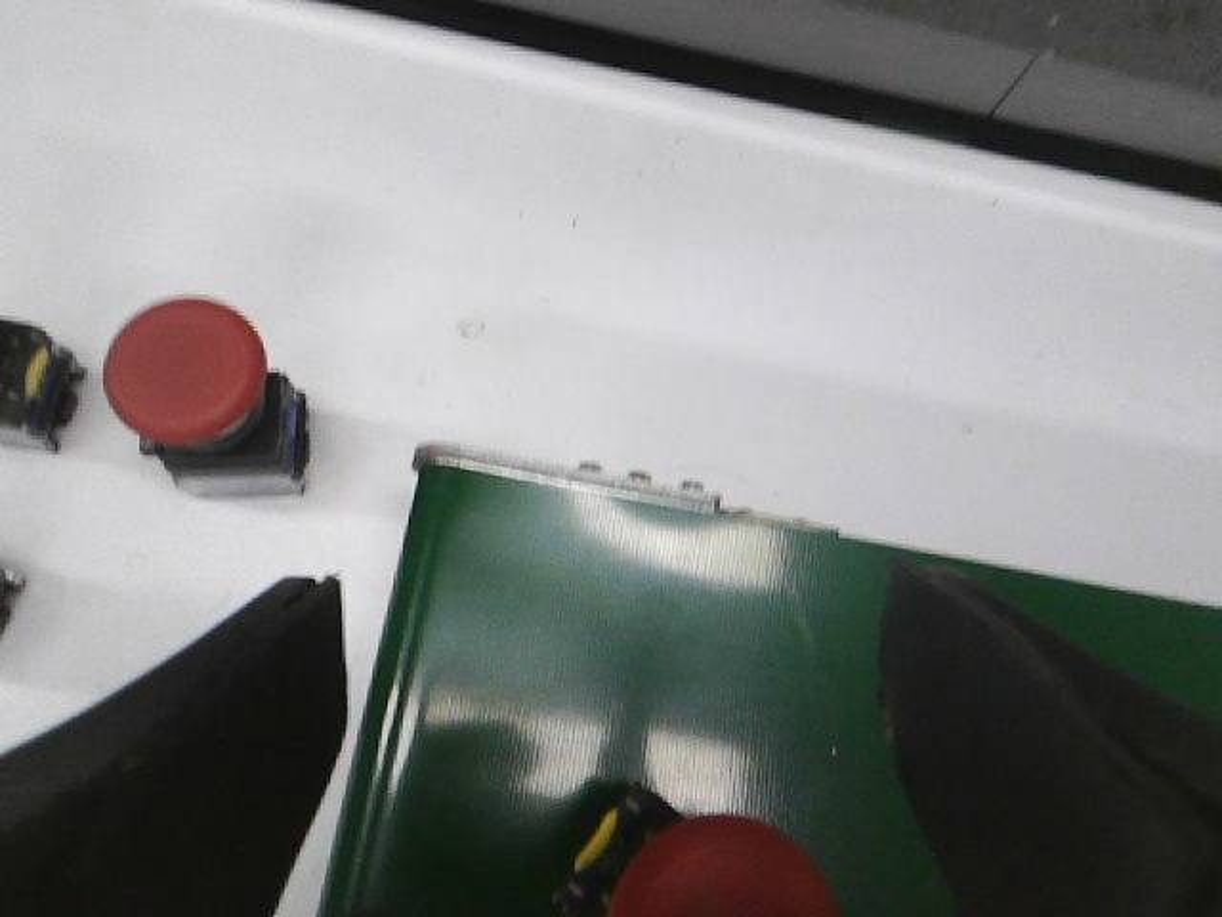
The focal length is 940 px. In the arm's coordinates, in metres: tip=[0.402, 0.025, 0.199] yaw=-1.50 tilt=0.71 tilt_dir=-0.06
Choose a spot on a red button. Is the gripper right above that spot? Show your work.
Red button: at (184, 373)
Spot straight below the gripper: (541, 720)
Gap right in the image ≈ -0.093 m
Gap up in the image ≈ 0.080 m
Image right, in the arm's axes = (cos(yaw), sin(yaw)) = (cos(-1.50), sin(-1.50)) = (0.071, -0.997)
Image up, in the arm's axes = (-sin(yaw), cos(yaw)) = (0.997, 0.071)
Move = gap right * image right + gap up * image up = -0.093 * (0.071, -0.997) + 0.080 * (0.997, 0.071) = (0.073, 0.098) m
New position = tip + move = (0.402, 0.025) + (0.073, 0.098) = (0.475, 0.123) m
Length of the move = sqrt(0.073^2 + 0.098^2) = 0.122 m
Lined up (within 0.02 m)? 0.122 >= 0.02, so no
